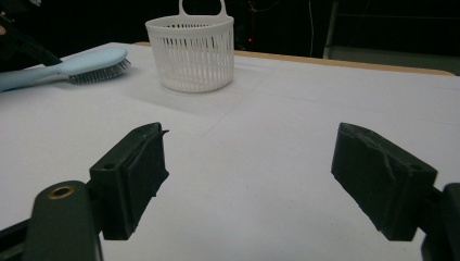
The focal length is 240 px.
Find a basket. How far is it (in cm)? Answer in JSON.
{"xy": [190, 38], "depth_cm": 30.3}
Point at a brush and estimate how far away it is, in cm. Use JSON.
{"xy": [93, 66], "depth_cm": 39.7}
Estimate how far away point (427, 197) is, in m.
0.07
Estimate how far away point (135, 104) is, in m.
0.34
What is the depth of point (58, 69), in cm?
41.0
